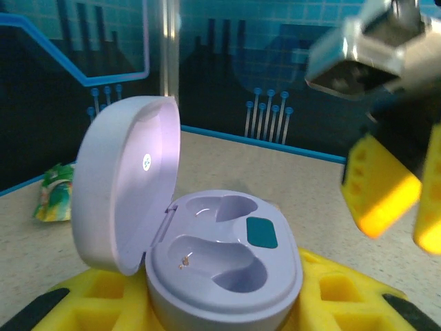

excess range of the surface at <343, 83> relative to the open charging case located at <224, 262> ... 9.2cm
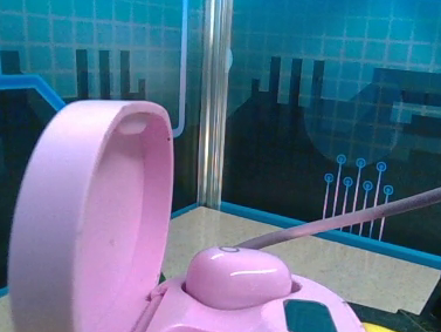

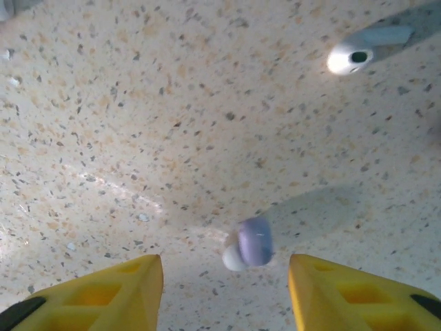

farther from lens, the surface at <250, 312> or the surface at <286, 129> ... The surface at <250, 312>
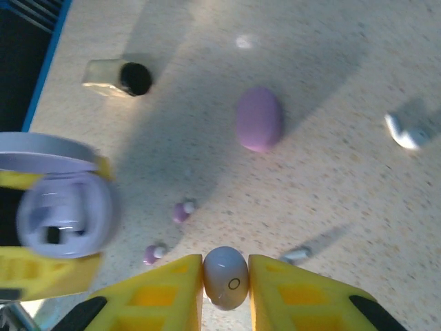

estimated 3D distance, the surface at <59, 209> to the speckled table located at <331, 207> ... 18.9cm
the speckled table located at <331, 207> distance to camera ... 21.8cm
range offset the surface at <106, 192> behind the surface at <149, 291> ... 5.1cm
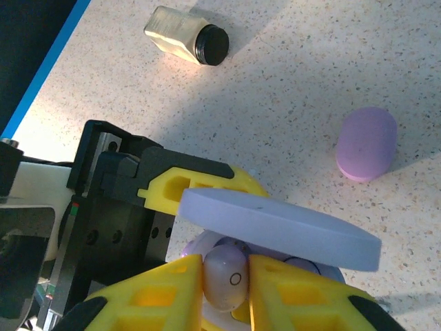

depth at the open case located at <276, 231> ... 6.3cm
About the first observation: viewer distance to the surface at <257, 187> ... 50.4cm
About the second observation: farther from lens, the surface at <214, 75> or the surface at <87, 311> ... The surface at <214, 75>
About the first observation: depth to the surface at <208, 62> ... 75.4cm
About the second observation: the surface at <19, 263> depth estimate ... 5.0cm
